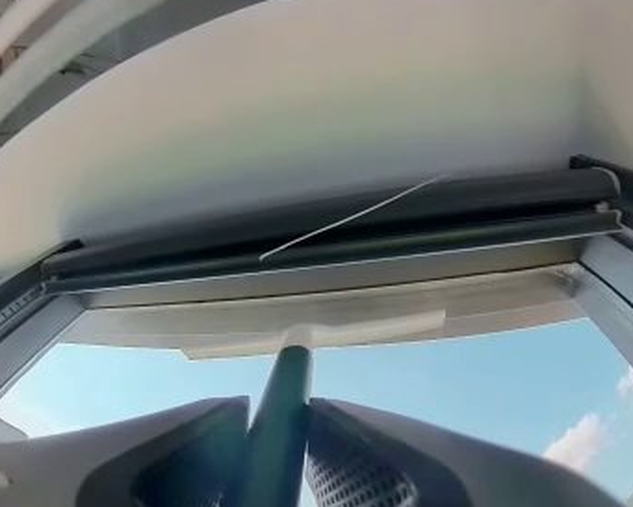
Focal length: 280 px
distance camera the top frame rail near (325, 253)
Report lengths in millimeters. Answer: 259 millimeters
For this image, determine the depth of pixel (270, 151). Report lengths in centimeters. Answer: 35 centimeters
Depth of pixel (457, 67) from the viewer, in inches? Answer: 11 inches
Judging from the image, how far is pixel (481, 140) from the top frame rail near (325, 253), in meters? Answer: 0.25 meters
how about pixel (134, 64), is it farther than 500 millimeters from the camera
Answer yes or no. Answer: no
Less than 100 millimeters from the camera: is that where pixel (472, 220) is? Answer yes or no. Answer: no
